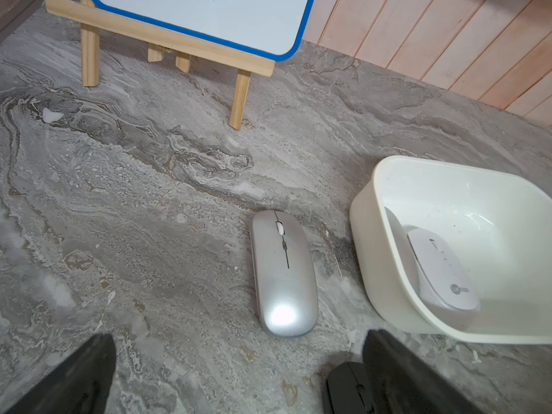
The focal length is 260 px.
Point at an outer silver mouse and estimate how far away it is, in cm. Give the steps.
Pixel: (284, 269)
Edges: (255, 276), (314, 270)
Apparent size = sqrt((314 - 255)^2 + (276 - 270)^2) = 59 px
Physical size: about 5.4 cm
Distance from the camera = focal length * physical size / apparent size = 260 * 5.4 / 59 = 23.8 cm
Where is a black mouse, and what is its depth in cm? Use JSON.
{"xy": [347, 394], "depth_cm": 20.0}
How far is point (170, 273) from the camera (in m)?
0.233
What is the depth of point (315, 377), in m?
0.218
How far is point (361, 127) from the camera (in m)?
0.390
